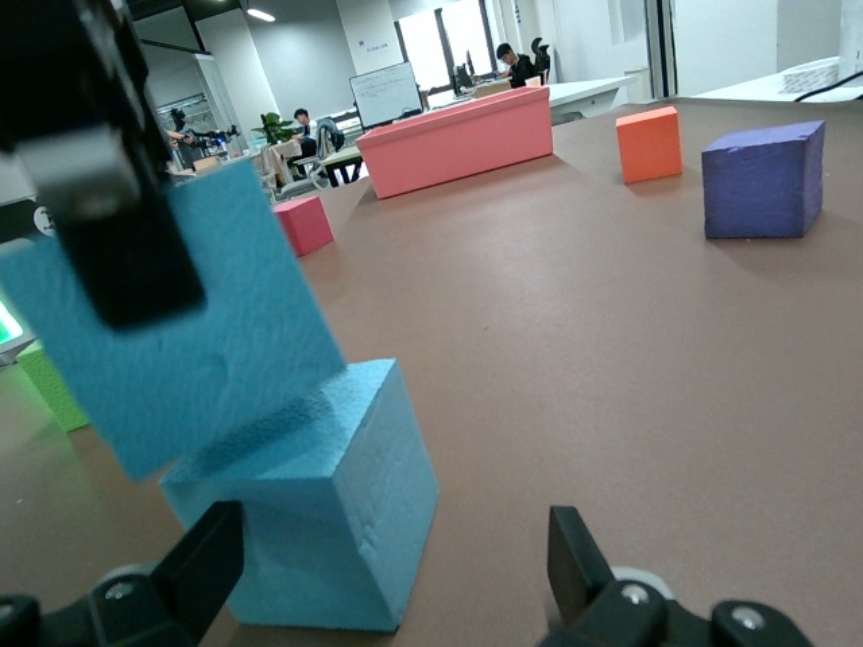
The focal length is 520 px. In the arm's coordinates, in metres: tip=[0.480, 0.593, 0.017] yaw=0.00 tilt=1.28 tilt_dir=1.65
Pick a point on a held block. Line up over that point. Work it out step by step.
Held block: pixel (175, 316)
Where the gripper would land: (400, 515)
Offset right in the image ≈ -0.031 m
Offset up in the image ≈ -0.009 m (as if seen from straight overhead; perspective puts the point's pixel above the landing spot)
Image right, in the arm's axes = (cos(yaw), sin(yaw)) = (cos(0.00), sin(0.00)) = (1.000, 0.000)
Image up, in the arm's axes = (-sin(yaw), cos(yaw)) = (0.000, 1.000)
Move = offset right × image right + offset up × image up = -0.031 × (1.000, 0.000) + (-0.009) × (0.000, 1.000) = (-0.031, -0.009) m
Goal = tip + move = (0.480, 0.593) + (-0.031, -0.009) = (0.449, 0.584) m
Length of the move = √((-0.031)² + (-0.009)²) = 0.032 m
Lined up before the move (within 0.02 m)? 0.032 ≥ 0.02, so no
